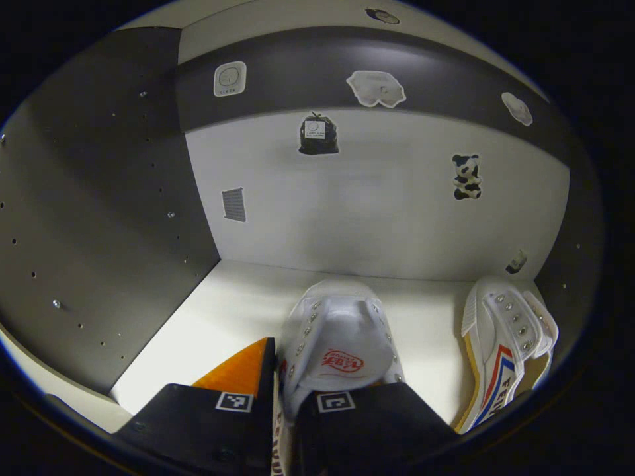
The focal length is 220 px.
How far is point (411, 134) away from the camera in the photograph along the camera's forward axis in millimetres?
140

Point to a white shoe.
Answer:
(342,344)

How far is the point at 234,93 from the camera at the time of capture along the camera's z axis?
13.6cm

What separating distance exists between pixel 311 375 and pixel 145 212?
19.8cm

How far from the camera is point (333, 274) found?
0.824 ft

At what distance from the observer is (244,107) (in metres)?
0.145

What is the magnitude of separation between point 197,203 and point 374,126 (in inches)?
8.29

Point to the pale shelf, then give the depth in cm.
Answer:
[220,317], 20.3 cm

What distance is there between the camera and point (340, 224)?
20.4cm

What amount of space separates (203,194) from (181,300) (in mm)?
145

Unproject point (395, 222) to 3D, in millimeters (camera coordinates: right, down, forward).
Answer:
(74, -17, 192)

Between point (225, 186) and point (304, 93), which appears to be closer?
point (304, 93)

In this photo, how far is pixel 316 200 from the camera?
0.193 metres

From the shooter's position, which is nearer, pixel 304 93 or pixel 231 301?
pixel 304 93

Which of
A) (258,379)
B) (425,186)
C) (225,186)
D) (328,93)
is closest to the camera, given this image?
(258,379)

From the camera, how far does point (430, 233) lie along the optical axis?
19.3cm

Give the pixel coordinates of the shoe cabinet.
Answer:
(94, 218)

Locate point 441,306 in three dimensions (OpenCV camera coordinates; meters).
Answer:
(0.150, 0.089, 0.208)

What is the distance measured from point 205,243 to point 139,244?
10.4 centimetres

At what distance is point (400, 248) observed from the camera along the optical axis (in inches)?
8.29
